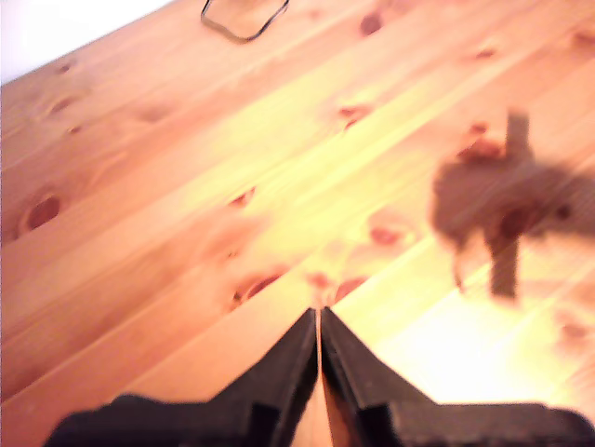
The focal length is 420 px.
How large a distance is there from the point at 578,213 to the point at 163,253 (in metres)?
0.36

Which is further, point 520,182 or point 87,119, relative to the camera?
point 87,119

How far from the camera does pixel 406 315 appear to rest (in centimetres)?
32.8

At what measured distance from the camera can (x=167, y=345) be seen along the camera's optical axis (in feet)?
1.09

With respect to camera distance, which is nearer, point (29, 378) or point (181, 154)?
point (29, 378)

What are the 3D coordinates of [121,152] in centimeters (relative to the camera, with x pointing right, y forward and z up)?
(-19.7, 44.6, 8.4)

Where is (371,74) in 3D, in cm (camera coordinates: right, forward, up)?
(7.0, 46.8, 17.5)

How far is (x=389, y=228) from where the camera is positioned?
36.8 cm

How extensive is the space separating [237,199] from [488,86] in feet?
0.94

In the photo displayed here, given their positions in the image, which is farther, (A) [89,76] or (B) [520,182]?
(A) [89,76]

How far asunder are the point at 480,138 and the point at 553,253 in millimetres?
131

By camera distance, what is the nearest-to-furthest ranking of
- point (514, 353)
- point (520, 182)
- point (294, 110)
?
point (514, 353)
point (520, 182)
point (294, 110)

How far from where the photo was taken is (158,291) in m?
0.36

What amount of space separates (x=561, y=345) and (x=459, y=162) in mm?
178

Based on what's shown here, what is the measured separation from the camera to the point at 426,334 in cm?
31.9

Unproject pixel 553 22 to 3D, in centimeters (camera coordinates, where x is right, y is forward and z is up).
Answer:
(28.2, 48.4, 24.1)

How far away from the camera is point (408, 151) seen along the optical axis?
0.41 m

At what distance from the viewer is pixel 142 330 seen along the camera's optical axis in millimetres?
343

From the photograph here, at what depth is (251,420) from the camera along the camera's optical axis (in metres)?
0.06

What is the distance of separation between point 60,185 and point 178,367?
239 mm

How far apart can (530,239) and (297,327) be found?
0.30 meters

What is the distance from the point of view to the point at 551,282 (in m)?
0.33

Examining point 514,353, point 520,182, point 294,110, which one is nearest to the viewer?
point 514,353
